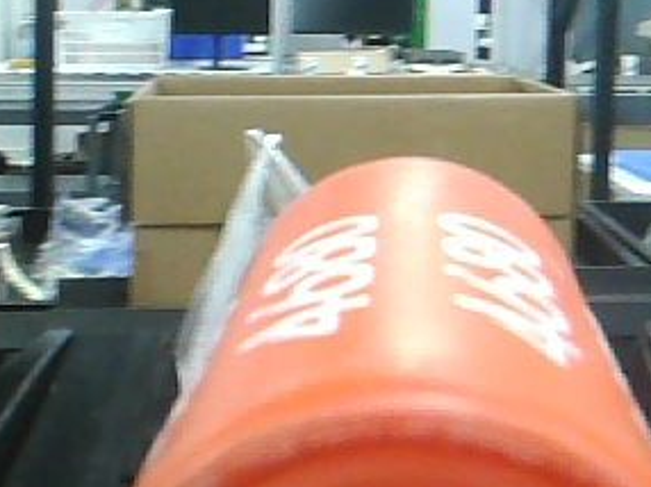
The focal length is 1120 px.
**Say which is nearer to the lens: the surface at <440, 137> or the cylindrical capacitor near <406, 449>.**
The cylindrical capacitor near <406, 449> is nearer the lens.

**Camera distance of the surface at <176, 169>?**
Somewhere near 107.6 cm.

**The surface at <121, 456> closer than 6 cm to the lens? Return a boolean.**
false

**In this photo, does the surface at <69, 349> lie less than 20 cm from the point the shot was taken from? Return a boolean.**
true

